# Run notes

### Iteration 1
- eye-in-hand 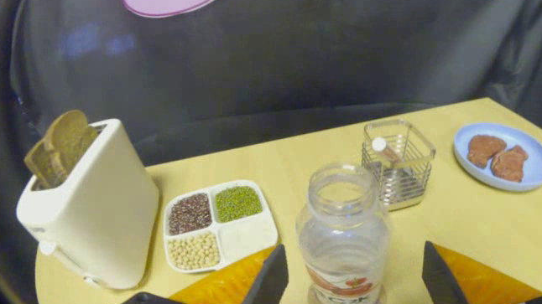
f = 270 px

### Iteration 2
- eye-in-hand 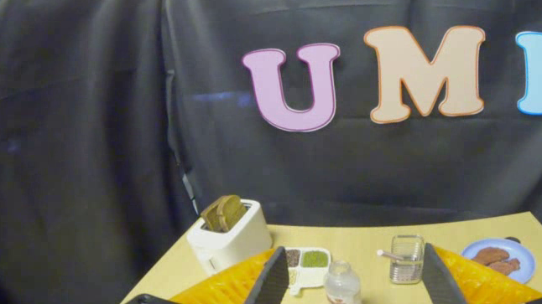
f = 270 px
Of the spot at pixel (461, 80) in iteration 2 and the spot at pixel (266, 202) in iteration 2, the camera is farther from the spot at pixel (266, 202) in iteration 2.
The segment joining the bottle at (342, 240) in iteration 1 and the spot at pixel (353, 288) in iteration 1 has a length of 6.0 centimeters.
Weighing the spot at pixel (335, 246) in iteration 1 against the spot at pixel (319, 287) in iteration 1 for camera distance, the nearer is the spot at pixel (335, 246) in iteration 1.
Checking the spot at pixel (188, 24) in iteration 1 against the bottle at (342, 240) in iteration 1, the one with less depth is the bottle at (342, 240) in iteration 1.
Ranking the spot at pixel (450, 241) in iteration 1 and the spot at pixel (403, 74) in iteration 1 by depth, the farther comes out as the spot at pixel (403, 74) in iteration 1.
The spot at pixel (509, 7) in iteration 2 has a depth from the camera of 48.4 centimeters.
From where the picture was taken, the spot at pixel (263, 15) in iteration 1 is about 50.4 centimeters away.
